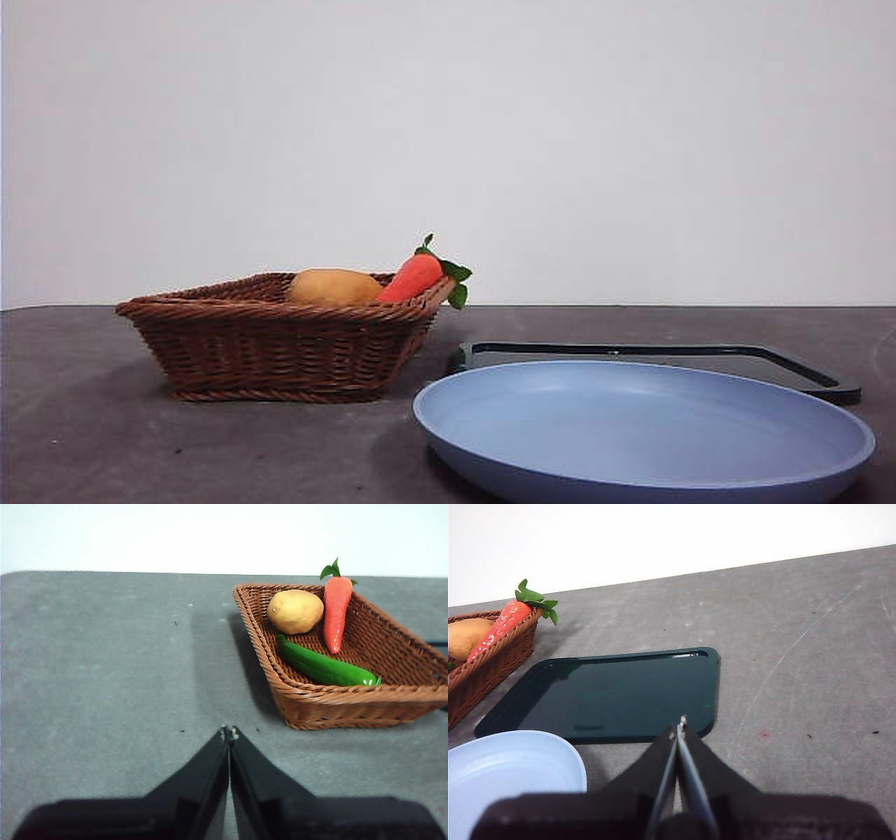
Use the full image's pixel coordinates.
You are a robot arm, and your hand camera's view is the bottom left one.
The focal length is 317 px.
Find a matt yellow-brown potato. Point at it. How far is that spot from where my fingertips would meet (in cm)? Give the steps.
Where the fingertips would meet: pixel (228, 736), depth ≈ 13.3 cm
Matt yellow-brown potato: pixel (295, 610), depth ≈ 43.7 cm
Forward = object depth - fingertip depth = 43.7 - 13.3 = 30.4 cm
Right of the fingertips ≈ 9.1 cm
Down from the fingertips ≈ -11.2 cm
Distance = sqrt(forward^2 + right^2 + down^2) = sqrt(30.4^2 + 9.1^2 + (-11.2)^2) = 33.7 cm
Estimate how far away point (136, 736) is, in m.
0.296
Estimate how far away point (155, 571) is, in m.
0.720
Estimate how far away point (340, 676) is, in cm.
33.5
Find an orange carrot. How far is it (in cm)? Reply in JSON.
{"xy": [336, 612], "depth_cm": 45.2}
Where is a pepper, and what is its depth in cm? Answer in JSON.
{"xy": [323, 665], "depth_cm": 35.2}
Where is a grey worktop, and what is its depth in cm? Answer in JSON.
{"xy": [113, 673], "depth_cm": 37.7}
